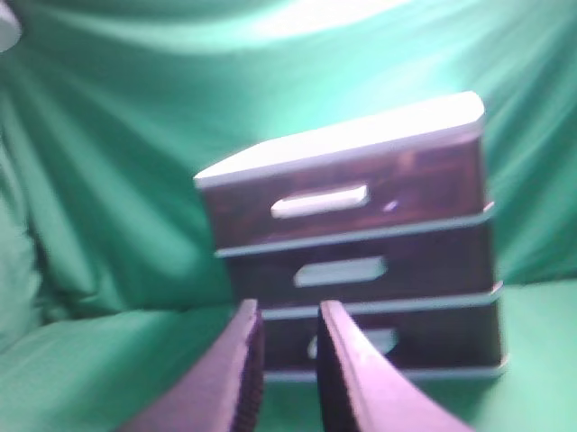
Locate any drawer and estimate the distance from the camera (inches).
(343, 193), 18.4 inches

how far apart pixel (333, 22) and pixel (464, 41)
7.3 inches

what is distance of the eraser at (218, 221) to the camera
No eraser in this image

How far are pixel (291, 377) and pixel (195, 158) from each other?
15.3 inches

